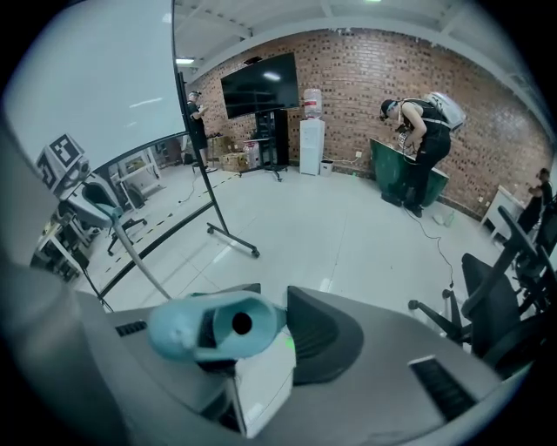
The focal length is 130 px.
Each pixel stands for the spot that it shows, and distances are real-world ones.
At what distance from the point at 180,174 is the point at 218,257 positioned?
10.622 feet

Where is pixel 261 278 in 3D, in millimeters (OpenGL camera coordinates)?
(-90, -344, -755)

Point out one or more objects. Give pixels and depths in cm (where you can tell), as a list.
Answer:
- green table (393, 175): 118.3 cm
- dark screen (259, 83)
- broom handle (218, 330)
- person (417, 140)

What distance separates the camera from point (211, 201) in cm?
75.9

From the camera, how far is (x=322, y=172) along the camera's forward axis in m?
1.877

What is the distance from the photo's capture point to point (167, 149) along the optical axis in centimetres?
339.0

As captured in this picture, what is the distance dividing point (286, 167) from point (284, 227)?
4.776ft

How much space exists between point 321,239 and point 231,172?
7.085 ft

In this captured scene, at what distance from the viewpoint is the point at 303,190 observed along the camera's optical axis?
1577mm

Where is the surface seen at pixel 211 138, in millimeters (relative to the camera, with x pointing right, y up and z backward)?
(-1450, 1839, -2446)

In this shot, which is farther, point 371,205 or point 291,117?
point 291,117

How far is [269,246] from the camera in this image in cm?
94.3

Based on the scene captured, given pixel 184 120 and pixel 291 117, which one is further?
pixel 291 117

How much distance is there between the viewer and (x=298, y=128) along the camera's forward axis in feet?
6.246

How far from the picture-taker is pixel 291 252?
0.892 m

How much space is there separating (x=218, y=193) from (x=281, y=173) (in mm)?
1051

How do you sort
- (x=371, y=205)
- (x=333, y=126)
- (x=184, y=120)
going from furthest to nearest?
(x=333, y=126), (x=371, y=205), (x=184, y=120)

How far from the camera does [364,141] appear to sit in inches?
60.47
